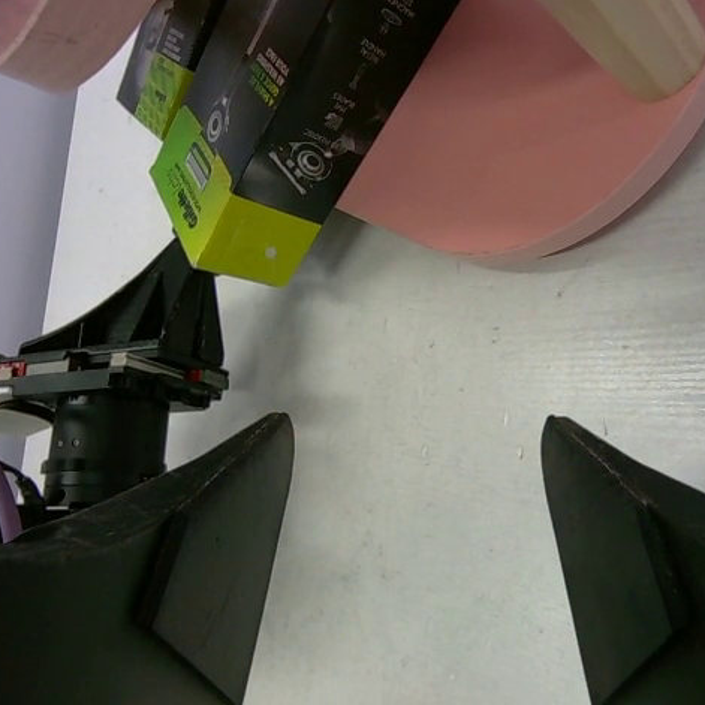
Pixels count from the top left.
the wooden post located at (641, 32) from gripper fingertips = 12.9 cm
the black-and-lime pack located at (306, 69) L/R = left
